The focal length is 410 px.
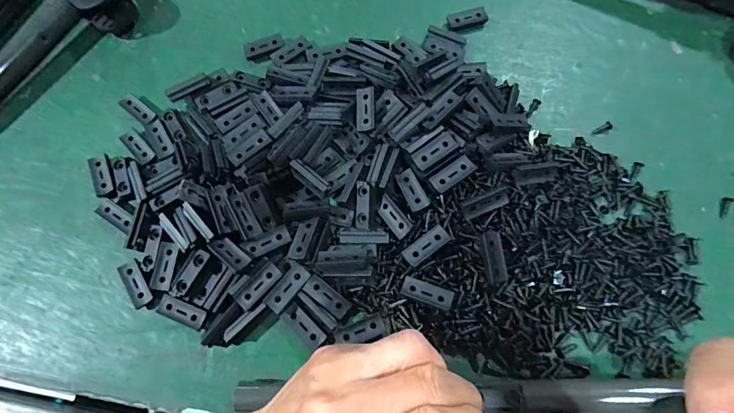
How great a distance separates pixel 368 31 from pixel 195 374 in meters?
0.312

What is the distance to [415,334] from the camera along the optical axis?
7.65 inches

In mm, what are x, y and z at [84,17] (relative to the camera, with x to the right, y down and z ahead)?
(-254, -171, 368)

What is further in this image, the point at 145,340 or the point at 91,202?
the point at 91,202

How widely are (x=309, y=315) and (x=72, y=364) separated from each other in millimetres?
169

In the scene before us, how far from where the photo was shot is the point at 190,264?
29.0 centimetres

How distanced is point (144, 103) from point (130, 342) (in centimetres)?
19.2

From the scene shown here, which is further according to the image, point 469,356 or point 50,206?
point 50,206

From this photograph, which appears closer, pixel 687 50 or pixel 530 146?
pixel 530 146

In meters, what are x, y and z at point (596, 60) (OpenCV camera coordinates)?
(0.202, -0.128, 0.359)

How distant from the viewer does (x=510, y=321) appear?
0.281m

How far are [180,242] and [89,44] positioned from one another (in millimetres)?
225

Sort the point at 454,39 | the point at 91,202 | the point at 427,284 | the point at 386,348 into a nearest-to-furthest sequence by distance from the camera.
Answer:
the point at 386,348
the point at 427,284
the point at 91,202
the point at 454,39

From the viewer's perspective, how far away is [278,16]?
0.371 metres

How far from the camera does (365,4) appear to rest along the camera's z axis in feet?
1.250

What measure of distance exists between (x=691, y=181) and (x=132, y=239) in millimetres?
430

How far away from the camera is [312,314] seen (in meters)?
0.283

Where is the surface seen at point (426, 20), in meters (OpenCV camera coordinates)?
(0.055, -0.171, 0.375)

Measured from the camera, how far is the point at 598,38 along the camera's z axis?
1.208 feet

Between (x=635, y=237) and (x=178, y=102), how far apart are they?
37.1 centimetres

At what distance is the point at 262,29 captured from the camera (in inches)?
14.37

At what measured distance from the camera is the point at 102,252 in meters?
0.309

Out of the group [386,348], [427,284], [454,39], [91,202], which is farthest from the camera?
[454,39]
